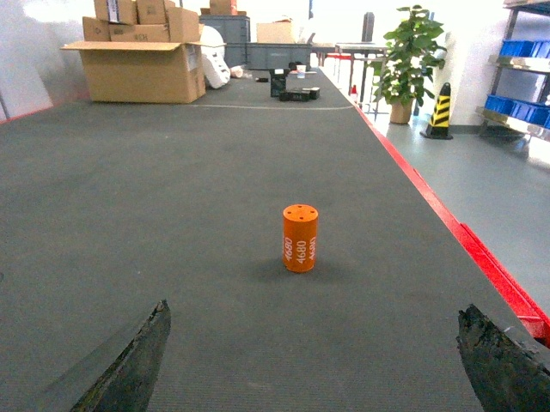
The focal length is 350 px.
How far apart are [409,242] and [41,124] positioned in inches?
50.16

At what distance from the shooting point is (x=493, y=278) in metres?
0.456

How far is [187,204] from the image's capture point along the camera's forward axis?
2.102 ft

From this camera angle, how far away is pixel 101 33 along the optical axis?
147.8 centimetres

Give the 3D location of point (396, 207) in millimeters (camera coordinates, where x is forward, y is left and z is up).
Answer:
(643, -215, 11)

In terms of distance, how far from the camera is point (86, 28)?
1.476 meters

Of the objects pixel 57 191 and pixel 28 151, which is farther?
pixel 28 151

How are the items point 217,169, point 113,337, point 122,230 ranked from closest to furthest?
point 113,337, point 122,230, point 217,169

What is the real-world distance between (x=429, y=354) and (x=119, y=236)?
0.457 meters

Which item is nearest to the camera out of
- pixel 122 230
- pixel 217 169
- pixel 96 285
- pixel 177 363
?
pixel 177 363

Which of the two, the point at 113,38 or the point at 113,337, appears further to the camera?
the point at 113,38

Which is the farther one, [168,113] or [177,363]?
[168,113]

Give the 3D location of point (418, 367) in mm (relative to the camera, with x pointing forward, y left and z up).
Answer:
(332, -133, -150)

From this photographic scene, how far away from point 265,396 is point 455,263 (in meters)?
0.327

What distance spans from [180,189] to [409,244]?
448 mm

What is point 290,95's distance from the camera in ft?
5.382

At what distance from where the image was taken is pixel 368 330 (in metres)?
0.372

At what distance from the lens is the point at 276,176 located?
774 mm

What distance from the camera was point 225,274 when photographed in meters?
0.453

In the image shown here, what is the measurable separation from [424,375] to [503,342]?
0.937ft

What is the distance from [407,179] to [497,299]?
1.294 feet

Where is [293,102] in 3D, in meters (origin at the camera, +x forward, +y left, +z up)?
(1.577, -0.057, 0.507)

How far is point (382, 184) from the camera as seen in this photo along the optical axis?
737 millimetres
